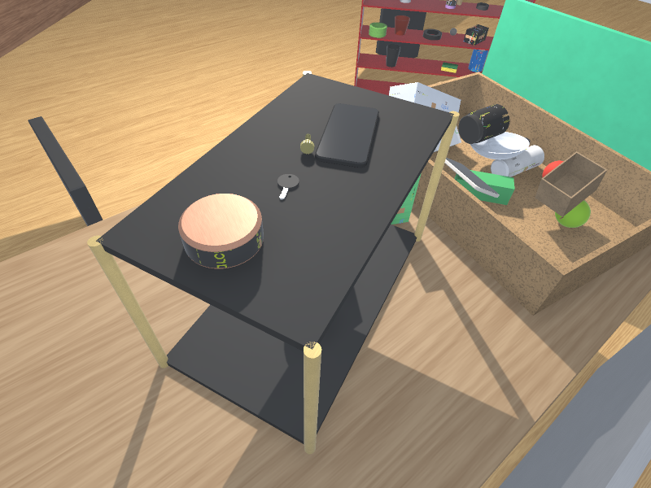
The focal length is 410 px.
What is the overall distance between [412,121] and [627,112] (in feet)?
3.196

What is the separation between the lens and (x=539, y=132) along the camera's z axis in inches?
40.61

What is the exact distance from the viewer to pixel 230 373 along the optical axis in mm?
635

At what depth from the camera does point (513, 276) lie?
749mm

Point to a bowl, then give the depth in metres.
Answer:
[501,145], 1.019 metres

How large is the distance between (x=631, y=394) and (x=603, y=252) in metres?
0.253

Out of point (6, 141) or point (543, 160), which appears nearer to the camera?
point (543, 160)

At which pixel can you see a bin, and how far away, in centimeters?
[570, 183], 87.8 centimeters

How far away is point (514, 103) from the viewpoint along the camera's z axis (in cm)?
106.3

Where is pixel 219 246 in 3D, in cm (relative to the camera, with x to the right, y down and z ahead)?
(-10.3, 0.2, 39.6)

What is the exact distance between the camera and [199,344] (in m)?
0.667

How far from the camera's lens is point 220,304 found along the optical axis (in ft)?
1.293

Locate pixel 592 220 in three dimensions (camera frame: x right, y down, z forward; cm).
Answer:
(59.9, -5.2, 91.5)

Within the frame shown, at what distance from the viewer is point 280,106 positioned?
643 millimetres

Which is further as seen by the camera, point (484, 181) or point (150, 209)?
point (484, 181)

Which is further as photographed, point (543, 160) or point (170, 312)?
point (543, 160)

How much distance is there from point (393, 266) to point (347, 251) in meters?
0.368

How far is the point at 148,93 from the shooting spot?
2522 millimetres

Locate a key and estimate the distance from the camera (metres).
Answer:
[287,184], 0.511 metres

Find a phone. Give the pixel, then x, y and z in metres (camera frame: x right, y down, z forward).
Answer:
(470,178), at (0.308, -0.139, 0.865)

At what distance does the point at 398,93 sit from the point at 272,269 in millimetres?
713
